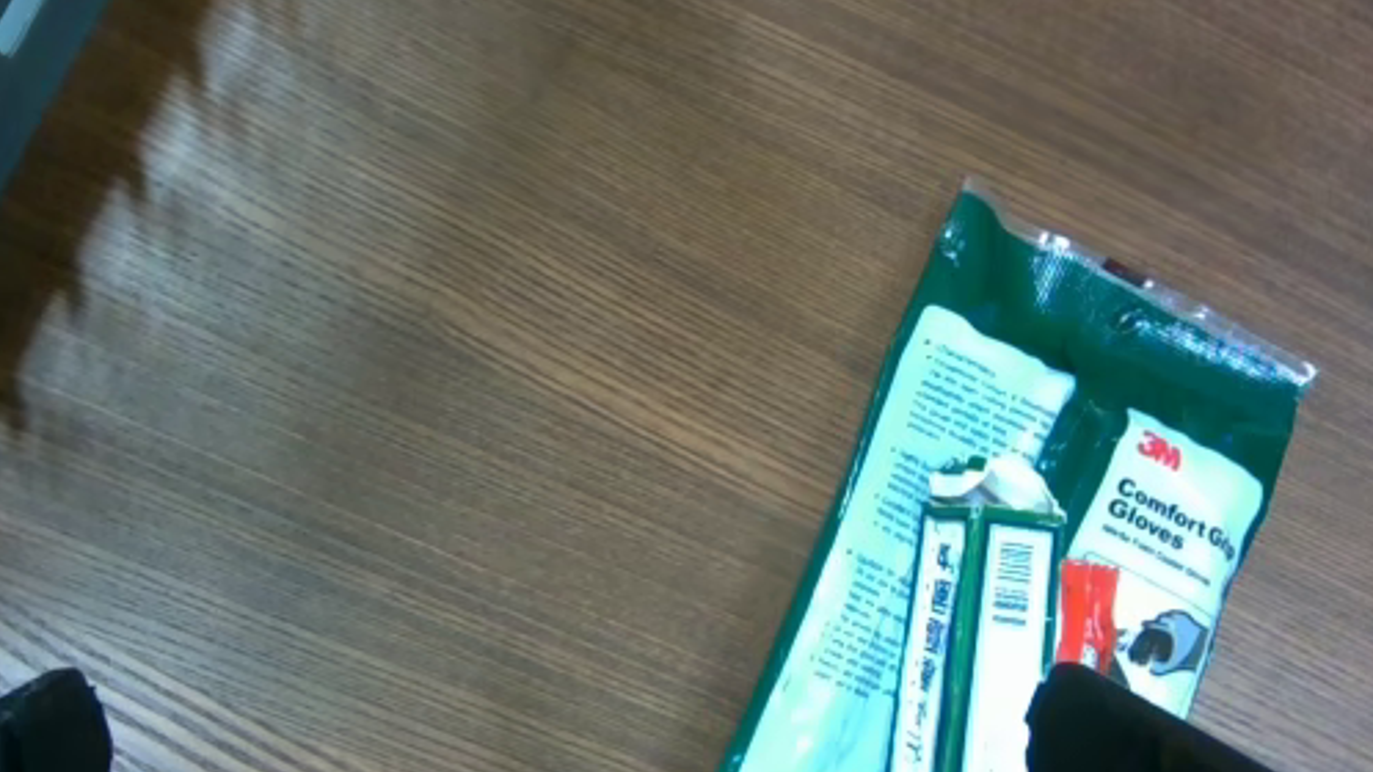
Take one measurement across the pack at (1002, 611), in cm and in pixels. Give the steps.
Physical span ≈ 12.4 cm
Edge pixels: (819, 536), (1194, 690)
Span in the image = √((1194 − 819)² + (690 − 536)²) = 405 px
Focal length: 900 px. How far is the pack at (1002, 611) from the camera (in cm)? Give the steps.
Depth = focal length × physical span ÷ span in the image = 900 × 12.4 ÷ 405 = 27.6 cm
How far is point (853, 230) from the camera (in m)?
0.284
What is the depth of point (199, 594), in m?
0.256
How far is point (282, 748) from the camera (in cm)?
25.5
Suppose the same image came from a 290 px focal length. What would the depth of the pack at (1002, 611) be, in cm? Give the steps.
Depth = focal length × physical span ÷ span in the image = 290 × 12.4 ÷ 405 = 8.9 cm
